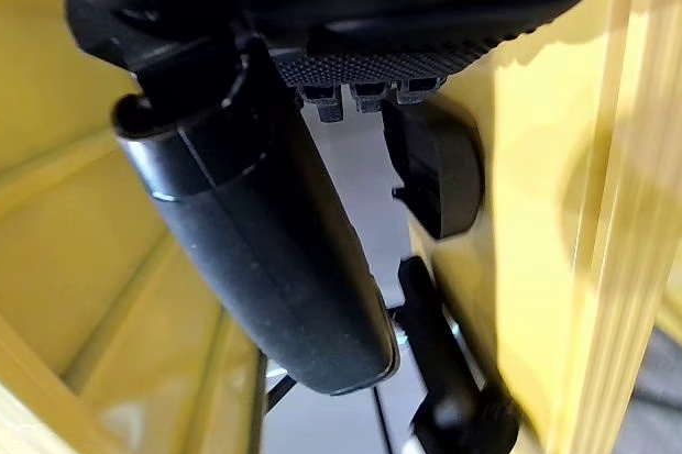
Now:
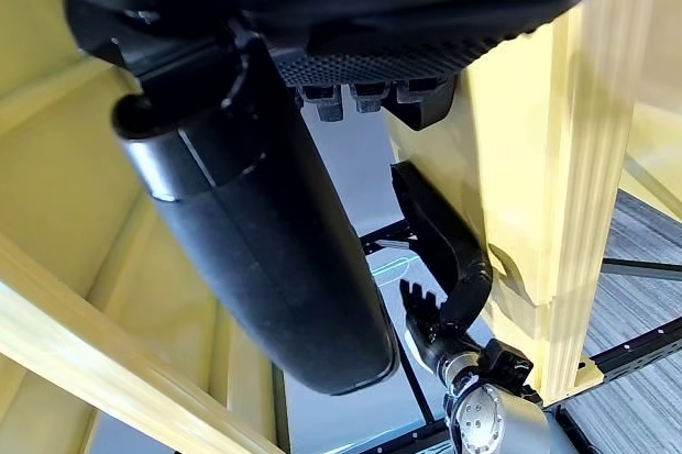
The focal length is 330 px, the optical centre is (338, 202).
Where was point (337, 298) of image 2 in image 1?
on the gripper
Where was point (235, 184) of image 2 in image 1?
on the gripper
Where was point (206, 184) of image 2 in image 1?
on the gripper
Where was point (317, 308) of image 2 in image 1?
on the gripper
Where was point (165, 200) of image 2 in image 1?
on the gripper
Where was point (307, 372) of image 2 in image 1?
on the gripper
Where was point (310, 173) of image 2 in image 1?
on the gripper
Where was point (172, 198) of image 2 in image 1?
on the gripper
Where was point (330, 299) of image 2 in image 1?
on the gripper
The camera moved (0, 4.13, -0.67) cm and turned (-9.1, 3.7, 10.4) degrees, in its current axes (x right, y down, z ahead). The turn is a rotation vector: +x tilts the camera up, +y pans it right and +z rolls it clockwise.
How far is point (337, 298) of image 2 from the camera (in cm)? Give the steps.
Match in image 1: it moves with the camera, so can't triangulate
Depth ≈ 7.3 cm
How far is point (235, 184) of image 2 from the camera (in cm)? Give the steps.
Match in image 1: it moves with the camera, so can't triangulate
Depth ≈ 5.3 cm
